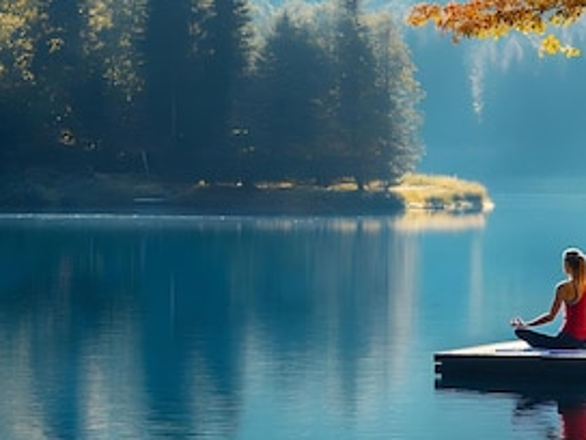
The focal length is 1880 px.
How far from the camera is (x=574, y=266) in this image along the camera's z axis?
101 feet

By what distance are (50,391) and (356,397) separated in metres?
4.98

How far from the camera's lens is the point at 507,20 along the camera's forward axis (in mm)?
17967

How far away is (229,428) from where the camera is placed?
2717cm

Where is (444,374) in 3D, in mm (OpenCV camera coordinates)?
(2526, 2564, 31316)

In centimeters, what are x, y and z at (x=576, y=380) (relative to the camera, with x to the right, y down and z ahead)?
(449, 255, 2977)

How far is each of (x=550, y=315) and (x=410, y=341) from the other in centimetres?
984

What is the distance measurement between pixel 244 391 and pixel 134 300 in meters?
18.4

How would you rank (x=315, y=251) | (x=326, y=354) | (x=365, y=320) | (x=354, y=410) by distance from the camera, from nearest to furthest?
(x=354, y=410) → (x=326, y=354) → (x=365, y=320) → (x=315, y=251)

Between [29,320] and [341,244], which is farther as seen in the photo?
[341,244]

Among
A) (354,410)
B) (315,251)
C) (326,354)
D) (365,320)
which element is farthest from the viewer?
(315,251)

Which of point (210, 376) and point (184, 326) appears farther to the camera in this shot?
point (184, 326)

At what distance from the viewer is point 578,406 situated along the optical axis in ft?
91.8

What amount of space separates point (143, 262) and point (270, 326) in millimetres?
21733

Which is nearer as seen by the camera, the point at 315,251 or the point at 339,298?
the point at 339,298

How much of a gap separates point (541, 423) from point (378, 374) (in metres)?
7.75

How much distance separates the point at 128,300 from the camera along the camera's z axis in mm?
49635

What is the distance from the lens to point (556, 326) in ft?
149

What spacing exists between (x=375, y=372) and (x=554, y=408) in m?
6.85

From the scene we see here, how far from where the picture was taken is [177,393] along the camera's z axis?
102 ft

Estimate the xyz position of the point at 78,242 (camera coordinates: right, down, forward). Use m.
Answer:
(-8.45, 0.89, 75.21)

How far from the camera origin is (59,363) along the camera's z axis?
1387 inches

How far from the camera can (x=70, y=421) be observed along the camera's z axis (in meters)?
27.5
